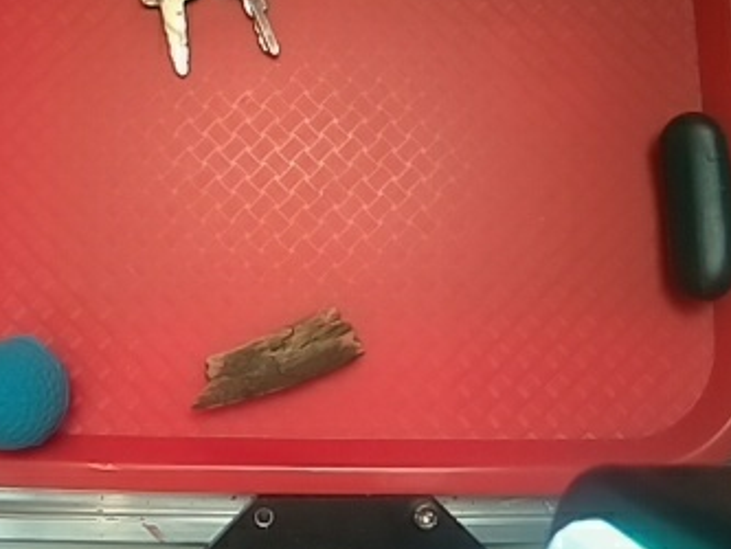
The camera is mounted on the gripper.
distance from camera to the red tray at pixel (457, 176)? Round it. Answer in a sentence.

From the lens, the red tray at pixel (457, 176) is about 32 cm away.

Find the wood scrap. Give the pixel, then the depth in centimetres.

(284, 359), 29 cm

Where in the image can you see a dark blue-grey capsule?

(699, 205)

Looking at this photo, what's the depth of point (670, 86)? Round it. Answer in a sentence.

Point (670, 86) has a depth from the camera of 34 cm.

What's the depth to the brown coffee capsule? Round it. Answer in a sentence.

I can't see the brown coffee capsule here.

